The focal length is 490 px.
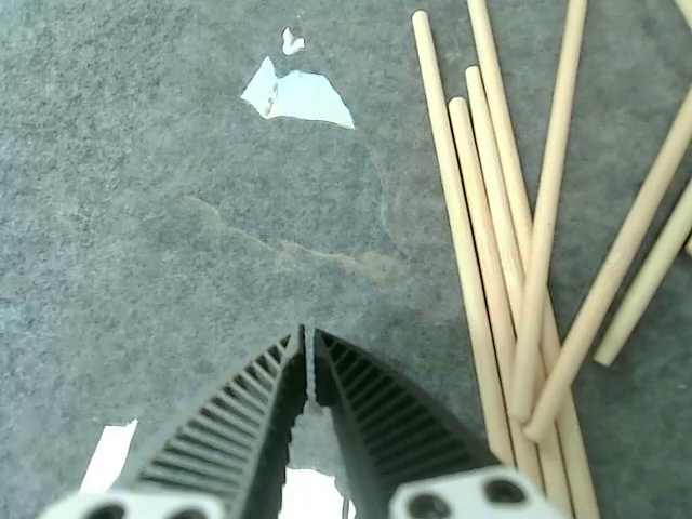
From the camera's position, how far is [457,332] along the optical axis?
0.479 feet

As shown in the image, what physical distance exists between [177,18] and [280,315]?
0.426 ft

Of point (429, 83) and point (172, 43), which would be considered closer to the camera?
point (429, 83)

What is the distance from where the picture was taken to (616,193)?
0.146 metres

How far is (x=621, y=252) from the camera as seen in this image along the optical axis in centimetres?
13.9

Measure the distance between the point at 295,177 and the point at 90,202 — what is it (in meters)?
0.081

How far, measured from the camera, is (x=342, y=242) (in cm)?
16.0

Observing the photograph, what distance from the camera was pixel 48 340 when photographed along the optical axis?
175 mm

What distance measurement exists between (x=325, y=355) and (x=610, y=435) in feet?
0.266

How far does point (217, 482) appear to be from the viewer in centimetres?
7.9

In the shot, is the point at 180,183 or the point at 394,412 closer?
the point at 394,412

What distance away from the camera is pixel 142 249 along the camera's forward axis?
176 millimetres

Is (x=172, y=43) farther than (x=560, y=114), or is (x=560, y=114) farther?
(x=172, y=43)

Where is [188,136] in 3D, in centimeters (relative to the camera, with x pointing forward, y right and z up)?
(18.3, -5.8, 4.6)

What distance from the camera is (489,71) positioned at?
16.0cm

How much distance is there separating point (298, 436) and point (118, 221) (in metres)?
0.103

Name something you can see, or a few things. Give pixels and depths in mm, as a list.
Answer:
- white torn scrap (301, 96): 176 mm

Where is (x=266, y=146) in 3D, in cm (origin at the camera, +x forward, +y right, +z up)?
(17.5, -2.8, 4.1)
